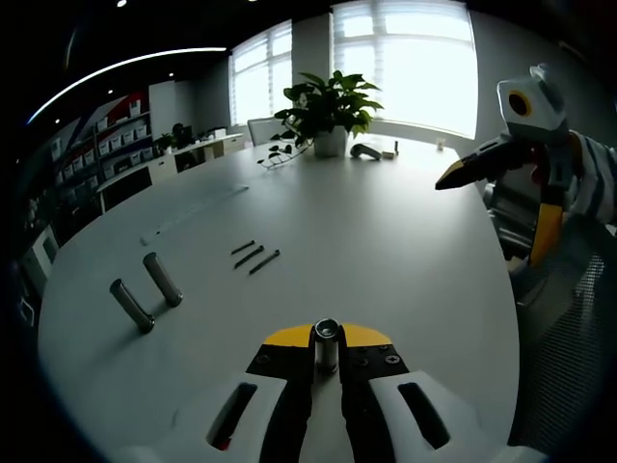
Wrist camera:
What's the camera depth reading for point <165, 204>? Give it in cm.
Answer: 43.9
How distant is the potted plant located at <331, 101> from point <476, 119>? Give it in cm.
Answer: 186.4
Let me know the depth of the potted plant located at <331, 101>. Give it in cm.
Answer: 63.0
Which lies at a shorter distance from the camera: the pin located at <327, 346> or point <203, 156>?
Answer: pin located at <327, 346>
Of the two, point <202, 108> and point <476, 119>, which is closest to the camera?
Answer: point <476, 119>
Give me the range from the camera to point <234, 262>. Give it in cm.
Answer: 25.1
